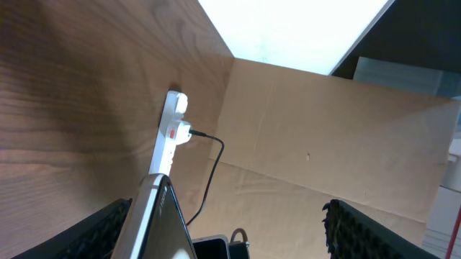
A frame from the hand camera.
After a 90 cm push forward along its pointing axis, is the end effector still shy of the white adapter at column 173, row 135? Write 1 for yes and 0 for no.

0

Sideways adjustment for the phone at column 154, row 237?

Left: 2.2 cm.

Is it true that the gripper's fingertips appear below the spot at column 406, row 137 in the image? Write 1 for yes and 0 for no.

1.

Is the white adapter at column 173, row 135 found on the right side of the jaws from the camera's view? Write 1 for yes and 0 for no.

0

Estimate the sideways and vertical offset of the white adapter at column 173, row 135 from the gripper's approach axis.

Left: 11.8 cm / down: 14.7 cm.

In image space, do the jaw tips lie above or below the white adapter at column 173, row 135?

Below.

